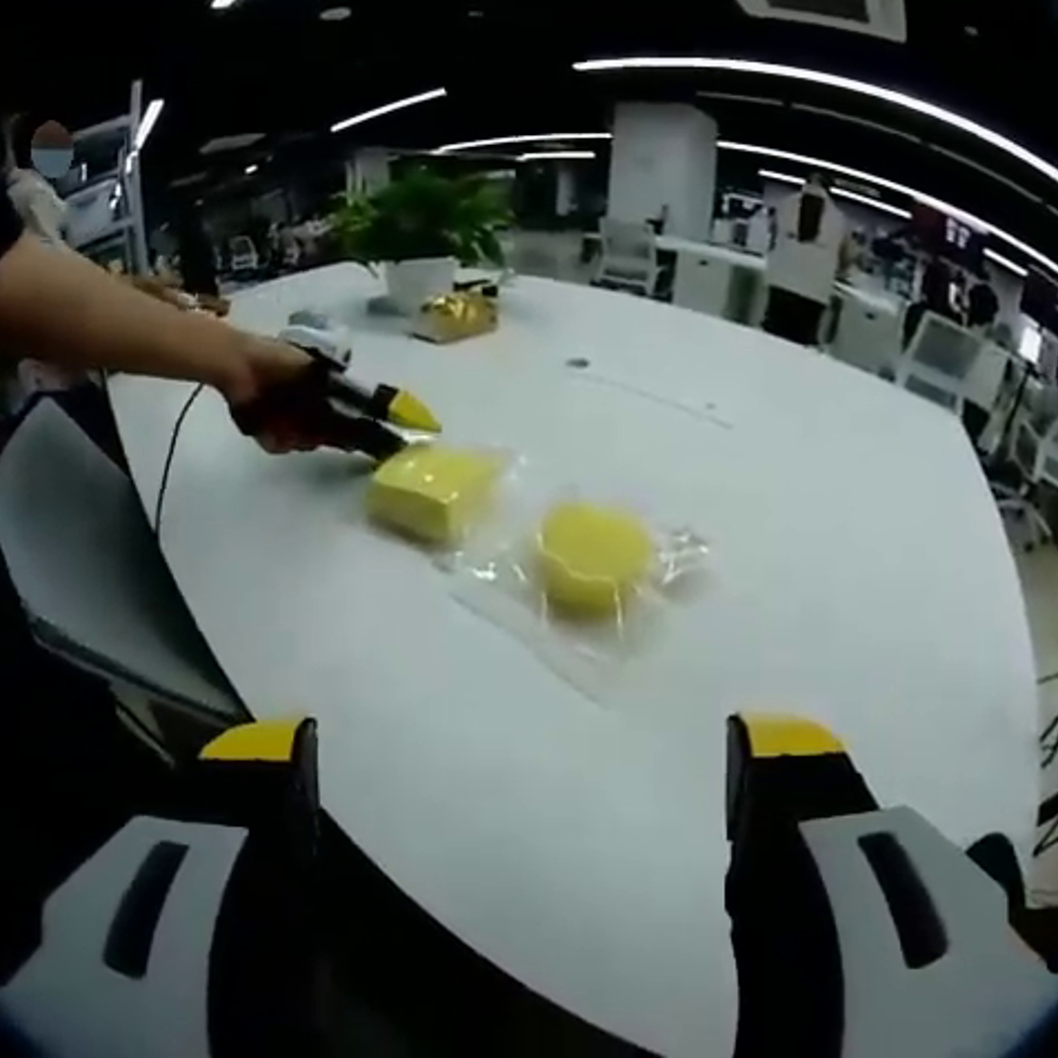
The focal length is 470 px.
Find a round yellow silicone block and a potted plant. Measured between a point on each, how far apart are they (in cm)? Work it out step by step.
Round yellow silicone block: pixel (592, 547), depth ≈ 30.7 cm
Potted plant: pixel (423, 225), depth ≈ 75.3 cm
Gap in the image plane ≈ 61.8 cm
Depth gap = 75.3 - 30.7 = 44.6 cm
Distance = √(gap in the image plane² + depth gap²) = √(61.8² + 44.6²) = 76.2 cm
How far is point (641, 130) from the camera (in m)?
3.757
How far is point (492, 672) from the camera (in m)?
0.274
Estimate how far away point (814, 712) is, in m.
0.238
